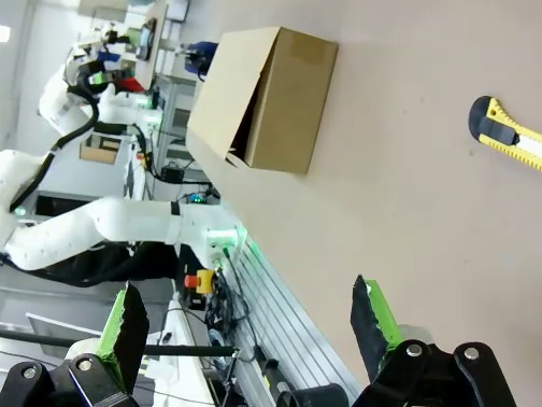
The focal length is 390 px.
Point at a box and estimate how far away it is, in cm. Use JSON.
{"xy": [258, 108], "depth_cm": 50.0}
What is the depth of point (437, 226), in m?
0.318
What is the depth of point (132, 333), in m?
0.120
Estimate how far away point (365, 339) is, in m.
0.117
